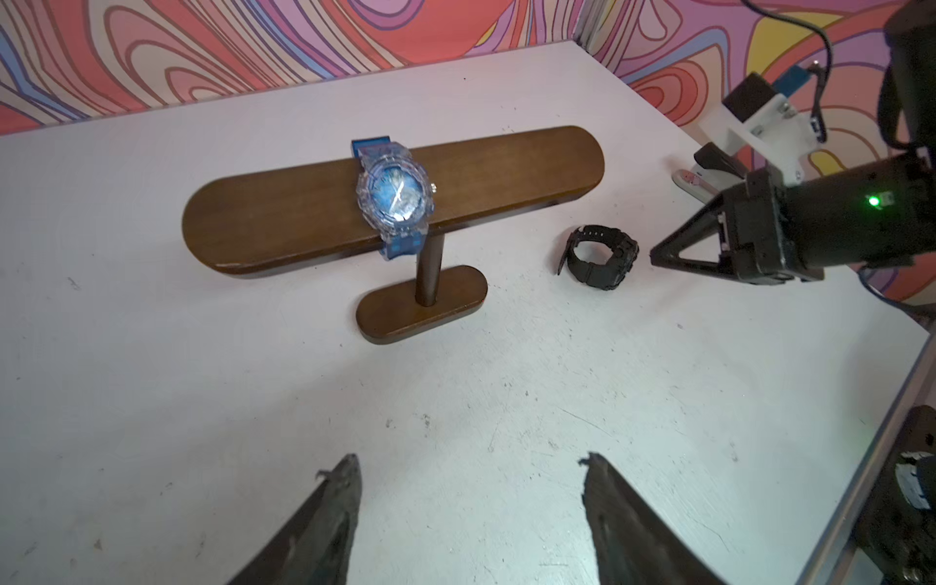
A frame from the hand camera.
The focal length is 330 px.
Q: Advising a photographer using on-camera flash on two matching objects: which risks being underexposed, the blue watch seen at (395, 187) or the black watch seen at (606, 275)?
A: the black watch
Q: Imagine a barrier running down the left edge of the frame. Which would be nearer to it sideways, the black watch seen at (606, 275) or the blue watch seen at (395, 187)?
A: the blue watch
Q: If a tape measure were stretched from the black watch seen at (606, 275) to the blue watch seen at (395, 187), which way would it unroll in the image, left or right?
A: left
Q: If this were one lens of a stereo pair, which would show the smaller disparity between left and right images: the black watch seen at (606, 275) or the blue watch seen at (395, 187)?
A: the black watch
